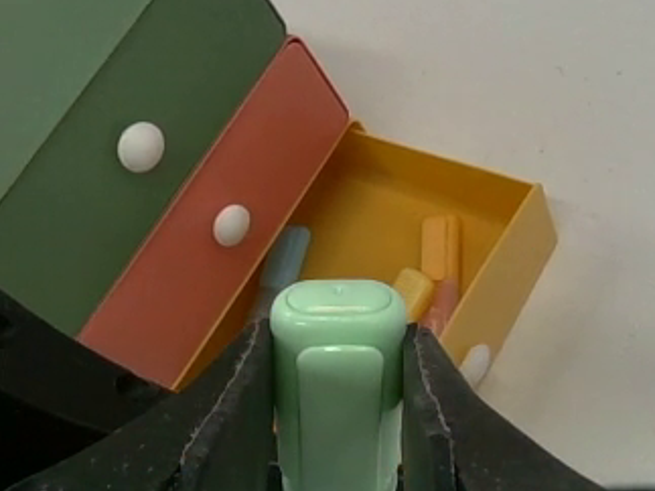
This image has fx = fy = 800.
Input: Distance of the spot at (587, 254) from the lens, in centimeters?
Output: ~43.0 centimeters
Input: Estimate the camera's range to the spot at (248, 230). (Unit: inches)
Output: ~16.3 inches
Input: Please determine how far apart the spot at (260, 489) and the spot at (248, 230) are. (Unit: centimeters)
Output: ~30.1 centimeters
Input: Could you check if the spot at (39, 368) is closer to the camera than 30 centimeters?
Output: yes
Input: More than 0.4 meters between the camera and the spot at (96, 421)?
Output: no
